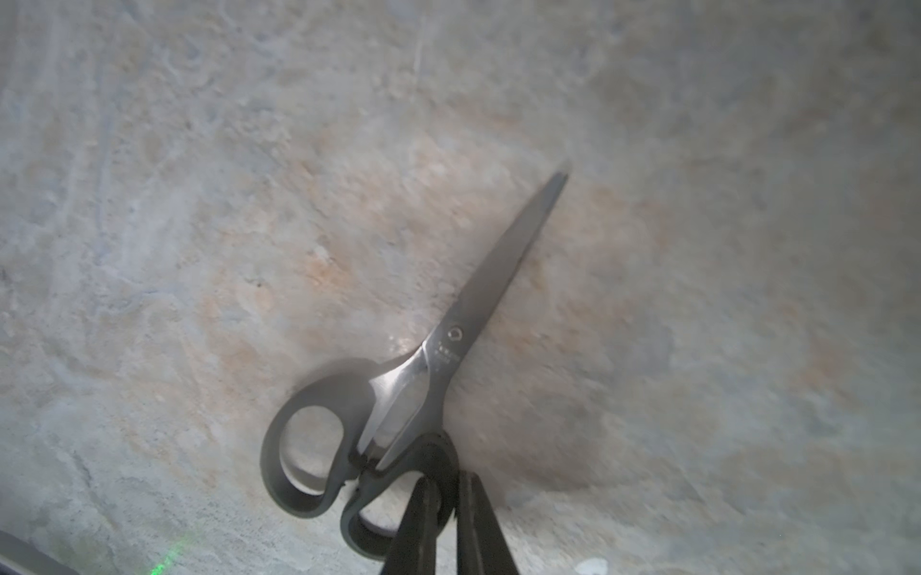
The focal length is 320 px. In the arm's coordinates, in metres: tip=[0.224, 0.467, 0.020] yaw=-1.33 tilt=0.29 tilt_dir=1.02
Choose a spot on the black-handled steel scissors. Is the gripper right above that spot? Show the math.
Black-handled steel scissors: pixel (356, 394)
Going straight down, the gripper lands at: (451, 481)
Gap right in the image ≈ -0.028 m
Gap up in the image ≈ 0.022 m
Image right, in the arm's axes = (cos(yaw), sin(yaw)) = (cos(-1.33), sin(-1.33)) = (0.238, -0.971)
Image up, in the arm's axes = (-sin(yaw), cos(yaw)) = (0.971, 0.238)
Move = gap right · image right + gap up · image up = -0.028 · (0.238, -0.971) + 0.022 · (0.971, 0.238) = (0.015, 0.032) m
Target = tip + move = (0.224, 0.467) + (0.015, 0.032) = (0.239, 0.499) m
Length of the move = √(0.015² + 0.032²) = 0.035 m
Lined up (within 0.02 m)? 0.035 ≥ 0.02, so no
